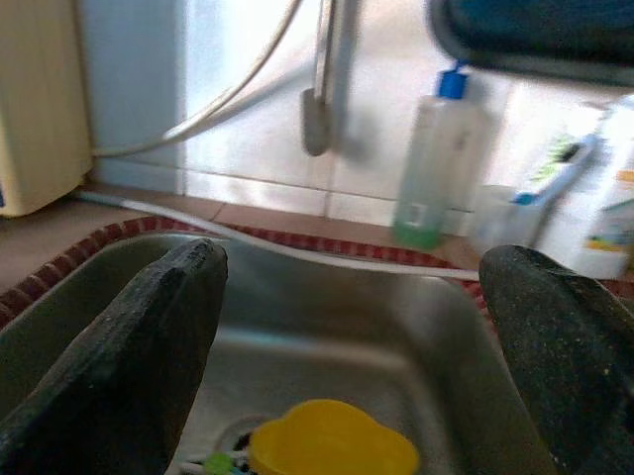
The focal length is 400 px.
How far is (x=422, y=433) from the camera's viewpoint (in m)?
0.42

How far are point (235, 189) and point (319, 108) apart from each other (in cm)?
17.6

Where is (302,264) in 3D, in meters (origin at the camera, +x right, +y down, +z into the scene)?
(-0.017, 0.039, 0.463)

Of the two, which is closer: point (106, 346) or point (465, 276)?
point (106, 346)

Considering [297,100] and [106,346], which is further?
[297,100]

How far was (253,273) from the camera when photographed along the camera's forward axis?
0.47 m

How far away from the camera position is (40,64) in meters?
0.37

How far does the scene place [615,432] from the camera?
0.06 metres

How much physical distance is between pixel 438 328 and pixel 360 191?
0.648 ft

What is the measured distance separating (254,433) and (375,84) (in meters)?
0.39

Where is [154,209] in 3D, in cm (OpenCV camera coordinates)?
(-19.4, -2.6, 47.1)

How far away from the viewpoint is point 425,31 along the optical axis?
44.5 centimetres

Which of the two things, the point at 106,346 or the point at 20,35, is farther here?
the point at 20,35

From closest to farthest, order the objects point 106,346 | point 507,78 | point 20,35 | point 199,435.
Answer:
point 106,346 → point 20,35 → point 199,435 → point 507,78

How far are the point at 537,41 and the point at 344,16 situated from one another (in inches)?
7.87

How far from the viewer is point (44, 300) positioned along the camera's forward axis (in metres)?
0.33

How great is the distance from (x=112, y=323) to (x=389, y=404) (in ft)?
1.50

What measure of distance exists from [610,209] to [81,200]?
2.006 ft

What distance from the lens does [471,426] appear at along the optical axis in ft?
1.23

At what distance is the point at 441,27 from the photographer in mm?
422

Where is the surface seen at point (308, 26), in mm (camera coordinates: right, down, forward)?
(-10, -230, 444)

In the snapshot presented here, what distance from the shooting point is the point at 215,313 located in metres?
0.09

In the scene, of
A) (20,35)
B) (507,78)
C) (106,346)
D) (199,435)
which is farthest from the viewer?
(507,78)
